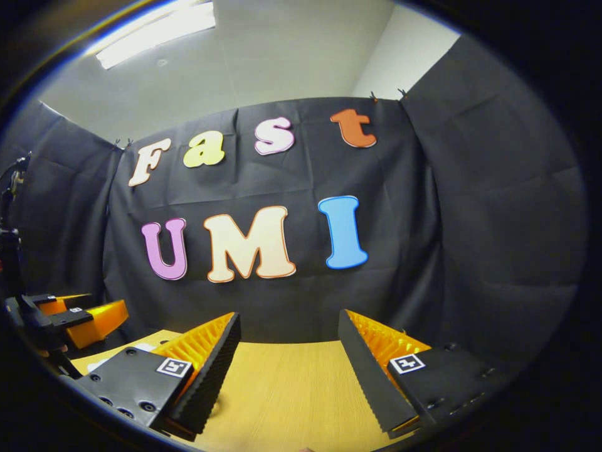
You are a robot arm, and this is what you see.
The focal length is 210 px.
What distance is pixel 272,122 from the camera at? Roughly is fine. 96 centimeters
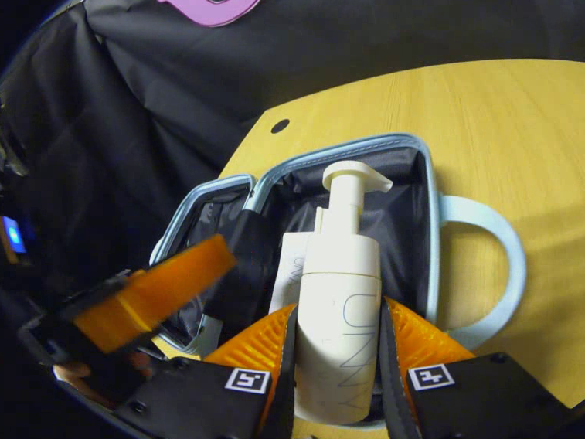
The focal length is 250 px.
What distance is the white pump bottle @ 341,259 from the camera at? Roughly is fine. 12 centimeters
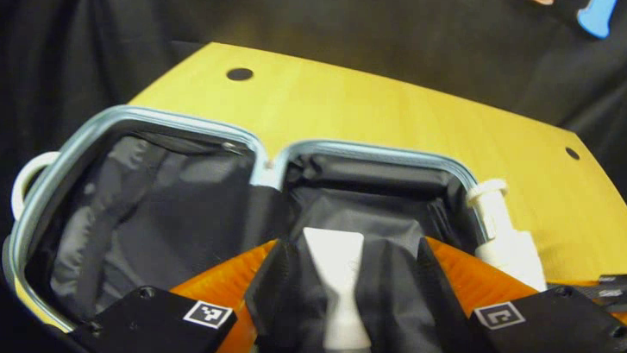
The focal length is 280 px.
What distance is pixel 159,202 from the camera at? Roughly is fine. 25 centimeters
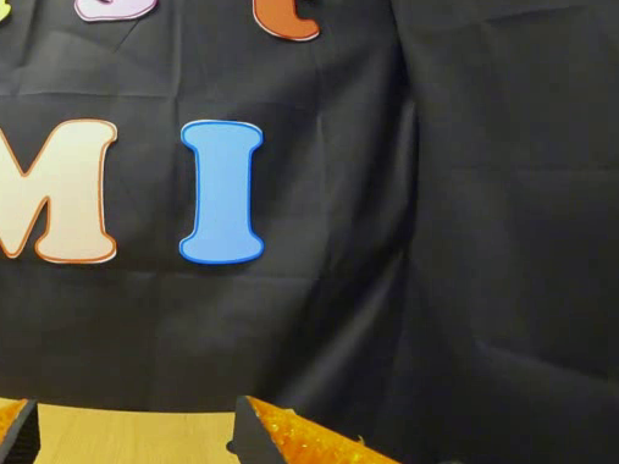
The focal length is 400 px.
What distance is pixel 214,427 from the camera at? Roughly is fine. 65 centimeters
